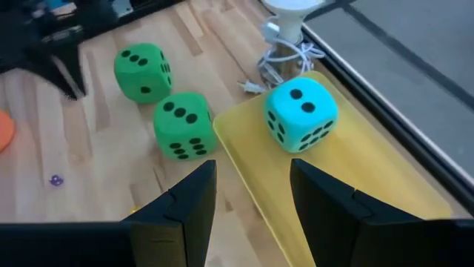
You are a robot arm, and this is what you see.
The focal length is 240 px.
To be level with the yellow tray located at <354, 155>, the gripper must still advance 24.1 centimeters.
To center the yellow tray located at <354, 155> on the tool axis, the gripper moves 17.2 centimeters to the right and 10.7 centimeters down.
